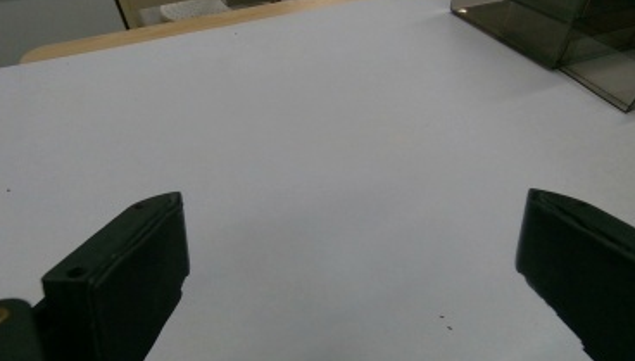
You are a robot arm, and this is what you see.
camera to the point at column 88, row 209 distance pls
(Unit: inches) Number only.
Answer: 8.1
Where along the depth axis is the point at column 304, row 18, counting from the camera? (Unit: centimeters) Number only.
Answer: 38.8
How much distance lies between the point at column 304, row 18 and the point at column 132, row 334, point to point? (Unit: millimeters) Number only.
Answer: 376
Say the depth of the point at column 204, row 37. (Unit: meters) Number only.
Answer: 0.364
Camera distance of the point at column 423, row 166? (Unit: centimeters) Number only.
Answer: 22.2
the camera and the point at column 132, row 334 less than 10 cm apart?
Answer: Yes
